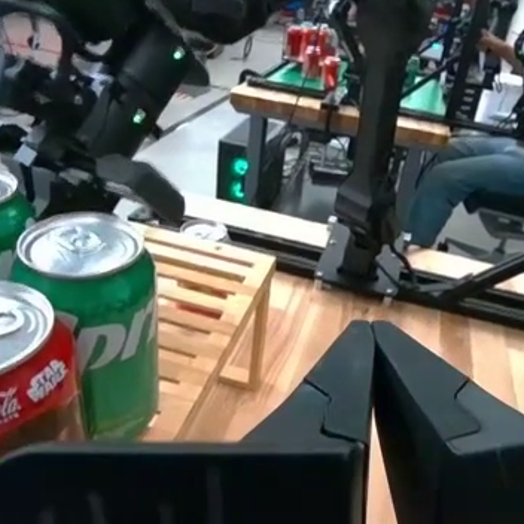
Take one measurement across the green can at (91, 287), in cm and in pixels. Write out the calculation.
Actual size ≈ 11.6 cm
Endpoints: (56, 216), (153, 414)
Apparent size = √((153 - 56)² + (414 - 216)²) = 220 px
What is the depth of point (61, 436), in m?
0.186
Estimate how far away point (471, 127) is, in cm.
178.4
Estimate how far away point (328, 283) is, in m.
0.740
